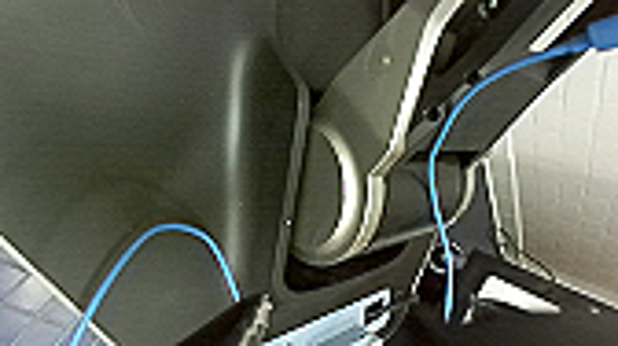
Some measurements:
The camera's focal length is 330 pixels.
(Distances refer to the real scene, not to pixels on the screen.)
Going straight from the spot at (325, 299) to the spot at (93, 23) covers 31.1 centimeters.
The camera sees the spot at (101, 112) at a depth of 19.4 centimeters.
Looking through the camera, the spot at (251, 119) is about 24.8 centimeters away.
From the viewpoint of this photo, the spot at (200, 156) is 23.7 centimeters away.
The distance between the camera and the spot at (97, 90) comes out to 19.1 centimeters.
